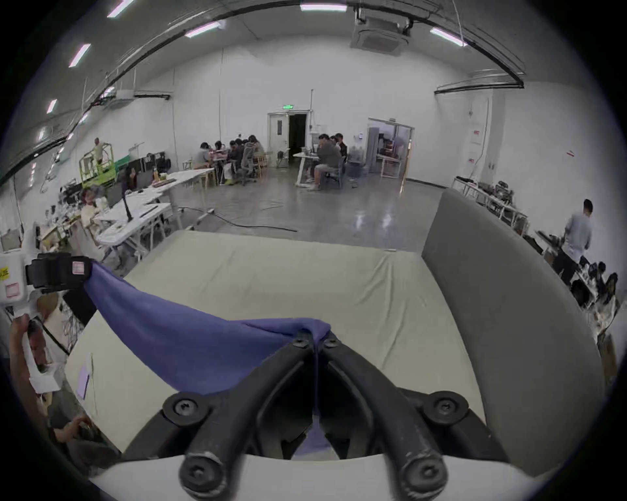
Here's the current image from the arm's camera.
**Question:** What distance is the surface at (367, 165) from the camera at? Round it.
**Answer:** About 563 cm.

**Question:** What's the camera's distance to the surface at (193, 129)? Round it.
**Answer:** About 554 cm.

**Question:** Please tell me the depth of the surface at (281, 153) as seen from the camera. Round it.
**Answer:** About 603 cm.

